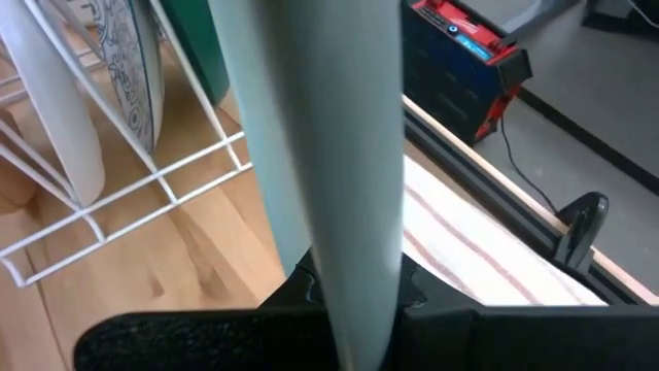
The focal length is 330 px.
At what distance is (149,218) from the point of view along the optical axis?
0.320 metres

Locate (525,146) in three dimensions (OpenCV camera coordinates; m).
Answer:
(0.808, -0.147, 1.359)

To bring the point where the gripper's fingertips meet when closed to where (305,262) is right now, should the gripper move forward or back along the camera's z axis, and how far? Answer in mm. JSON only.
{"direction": "back", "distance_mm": 31}

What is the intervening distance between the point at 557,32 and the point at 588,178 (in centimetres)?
86.3

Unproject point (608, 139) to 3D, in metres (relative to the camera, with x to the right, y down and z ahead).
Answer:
(1.153, -0.178, 1.365)

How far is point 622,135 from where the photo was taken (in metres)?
1.373

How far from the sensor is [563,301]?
242 mm

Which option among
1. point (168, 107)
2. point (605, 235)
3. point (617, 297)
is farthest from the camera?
point (605, 235)

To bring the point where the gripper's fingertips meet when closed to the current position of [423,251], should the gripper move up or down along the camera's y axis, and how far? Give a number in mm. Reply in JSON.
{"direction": "down", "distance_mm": 38}

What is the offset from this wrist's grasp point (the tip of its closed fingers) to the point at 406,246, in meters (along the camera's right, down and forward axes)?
(0.055, 0.034, 0.169)

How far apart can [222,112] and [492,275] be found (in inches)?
12.37

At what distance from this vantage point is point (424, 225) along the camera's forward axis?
287 mm

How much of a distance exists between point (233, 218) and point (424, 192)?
180mm

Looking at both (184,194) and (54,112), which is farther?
(184,194)

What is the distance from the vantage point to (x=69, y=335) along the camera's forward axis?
0.272 m

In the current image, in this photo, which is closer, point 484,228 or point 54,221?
point 484,228

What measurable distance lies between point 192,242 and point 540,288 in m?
0.290

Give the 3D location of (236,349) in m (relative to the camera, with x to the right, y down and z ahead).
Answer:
(-0.010, 0.018, 0.036)

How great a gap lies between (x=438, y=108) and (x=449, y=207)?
3.697 ft

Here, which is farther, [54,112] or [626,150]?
[626,150]

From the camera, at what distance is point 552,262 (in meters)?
0.268

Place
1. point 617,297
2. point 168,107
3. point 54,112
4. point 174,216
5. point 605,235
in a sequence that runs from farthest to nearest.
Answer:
point 605,235 → point 168,107 → point 174,216 → point 617,297 → point 54,112

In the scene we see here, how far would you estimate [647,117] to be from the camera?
4.616ft

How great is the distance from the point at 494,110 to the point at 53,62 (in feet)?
3.977

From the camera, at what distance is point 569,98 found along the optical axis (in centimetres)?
147.4

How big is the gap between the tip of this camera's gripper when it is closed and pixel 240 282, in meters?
0.211

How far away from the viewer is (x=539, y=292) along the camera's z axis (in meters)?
0.246
